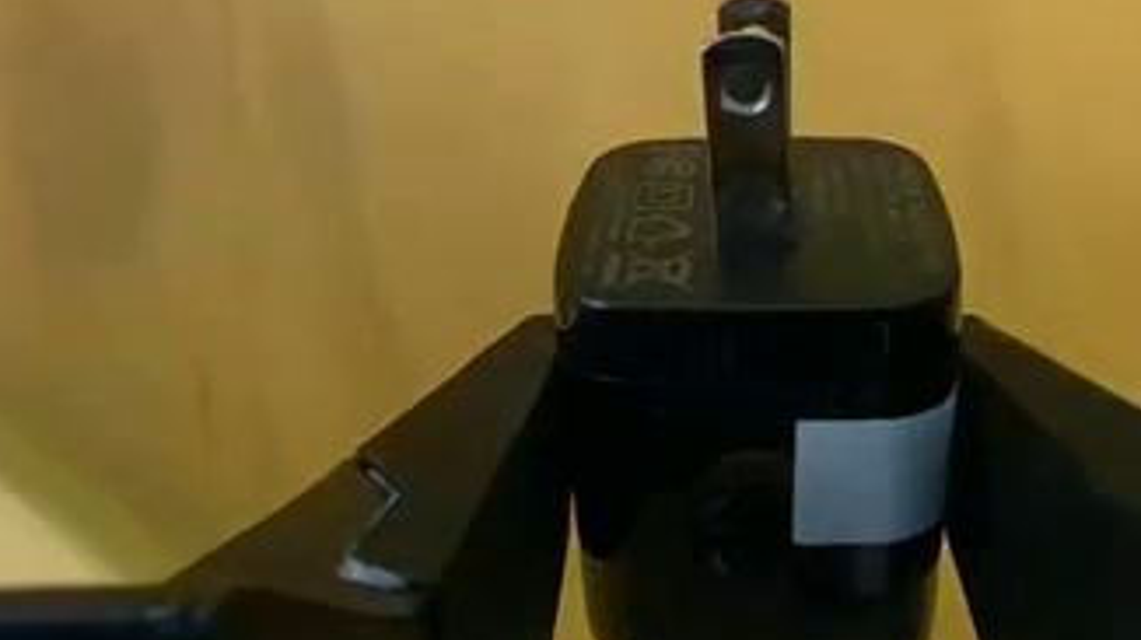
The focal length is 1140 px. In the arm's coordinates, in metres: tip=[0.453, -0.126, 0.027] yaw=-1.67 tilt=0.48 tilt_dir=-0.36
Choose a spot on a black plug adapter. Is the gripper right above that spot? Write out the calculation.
Black plug adapter: at (754, 257)
Where the gripper would land: (777, 379)
Offset right in the image ≈ -0.005 m
Offset up in the image ≈ 0.011 m
Image right, in the arm's axes = (cos(yaw), sin(yaw)) = (cos(-1.67), sin(-1.67)) = (-0.099, -0.995)
Image up, in the arm's axes = (-sin(yaw), cos(yaw)) = (0.995, -0.099)
Move = offset right · image right + offset up · image up = -0.005 · (-0.099, -0.995) + 0.011 · (0.995, -0.099) = (0.011, 0.004) m
New position = tip + move = (0.453, -0.126) + (0.011, 0.004) = (0.464, -0.122) m
Length of the move = √(0.011² + 0.004²) = 0.012 m
Lined up (within 0.02 m)? 0.012 < 0.02, so yes
